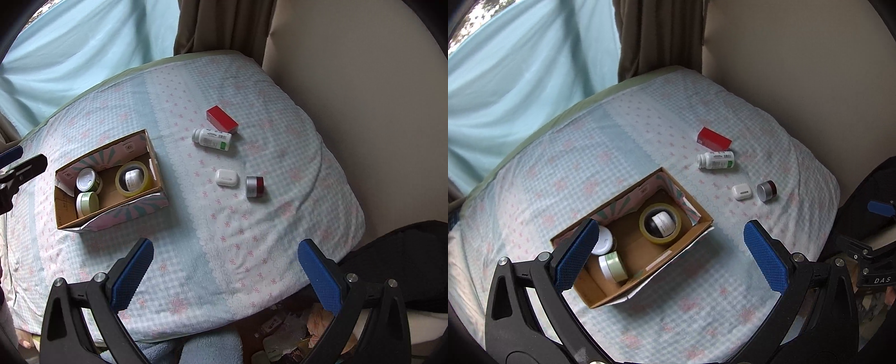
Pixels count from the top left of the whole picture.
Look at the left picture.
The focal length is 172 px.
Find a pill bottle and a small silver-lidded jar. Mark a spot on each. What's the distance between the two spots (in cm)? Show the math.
Pill bottle: pixel (213, 139), depth ≈ 43.4 cm
Small silver-lidded jar: pixel (255, 186), depth ≈ 39.8 cm
Difference across the image ≈ 16.2 cm
Depth difference = 43.4 − 39.8 = 3.6 cm
Straight-line distance = √(difference across the image² + depth difference²) = √(16.2² + 3.6²) = 16.6 cm
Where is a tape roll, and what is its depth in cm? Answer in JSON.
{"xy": [133, 179], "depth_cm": 36.8}
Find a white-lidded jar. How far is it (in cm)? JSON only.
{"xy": [87, 179], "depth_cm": 35.1}
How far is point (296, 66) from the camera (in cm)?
59.7
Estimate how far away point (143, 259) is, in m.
0.09
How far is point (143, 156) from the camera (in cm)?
43.8
